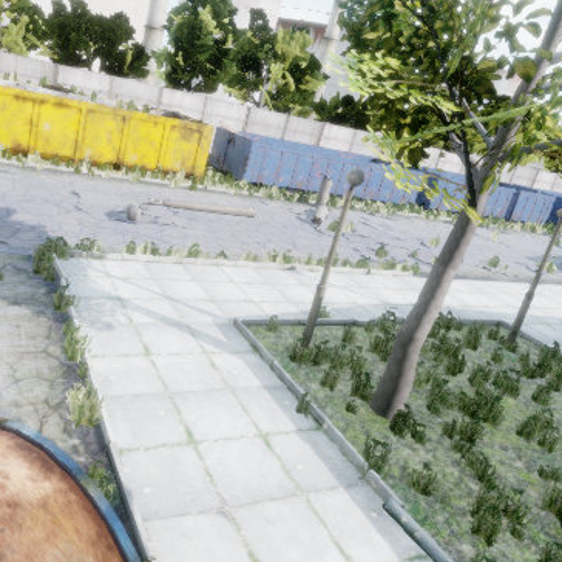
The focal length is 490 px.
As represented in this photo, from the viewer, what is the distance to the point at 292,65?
1409 inches

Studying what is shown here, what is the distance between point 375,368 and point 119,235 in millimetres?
7276

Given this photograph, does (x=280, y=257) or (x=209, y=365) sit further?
(x=280, y=257)

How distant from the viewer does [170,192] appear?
62.5ft

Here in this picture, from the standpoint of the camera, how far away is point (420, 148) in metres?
6.34

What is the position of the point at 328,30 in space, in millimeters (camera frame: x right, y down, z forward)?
(6186, -33985, 65037)

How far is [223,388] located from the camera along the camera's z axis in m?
7.61

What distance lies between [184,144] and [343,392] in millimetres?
16119

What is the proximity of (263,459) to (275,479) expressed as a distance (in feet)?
1.06

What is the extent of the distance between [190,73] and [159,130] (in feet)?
34.8

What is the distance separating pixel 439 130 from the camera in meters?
5.32

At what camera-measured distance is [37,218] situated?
12.2 metres

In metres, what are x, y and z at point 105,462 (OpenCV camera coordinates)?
(-2.00, 2.02, 5.57)

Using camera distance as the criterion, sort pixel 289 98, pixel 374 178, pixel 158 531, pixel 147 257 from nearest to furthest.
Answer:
pixel 158 531, pixel 147 257, pixel 374 178, pixel 289 98

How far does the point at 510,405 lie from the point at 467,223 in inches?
168

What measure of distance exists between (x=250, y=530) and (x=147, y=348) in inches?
138

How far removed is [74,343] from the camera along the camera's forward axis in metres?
6.92

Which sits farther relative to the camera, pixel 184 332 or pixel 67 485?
pixel 184 332

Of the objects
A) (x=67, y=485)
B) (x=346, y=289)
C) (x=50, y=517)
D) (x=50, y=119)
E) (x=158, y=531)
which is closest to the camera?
(x=50, y=517)

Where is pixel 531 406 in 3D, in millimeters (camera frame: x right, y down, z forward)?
(4468, 2215, 10061)

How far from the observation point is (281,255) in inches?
545

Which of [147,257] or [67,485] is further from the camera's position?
[147,257]

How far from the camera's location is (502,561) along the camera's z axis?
20.3ft
